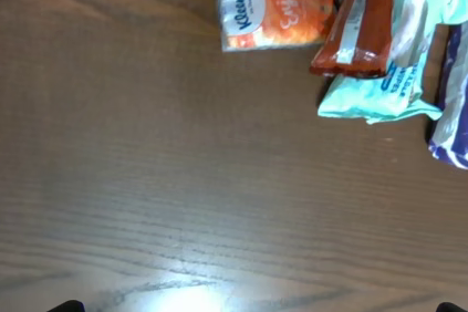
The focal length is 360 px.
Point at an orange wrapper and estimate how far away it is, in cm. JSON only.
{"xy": [267, 22], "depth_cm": 22.1}
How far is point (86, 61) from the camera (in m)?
0.24
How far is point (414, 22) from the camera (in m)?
0.23
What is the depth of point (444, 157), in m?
0.27
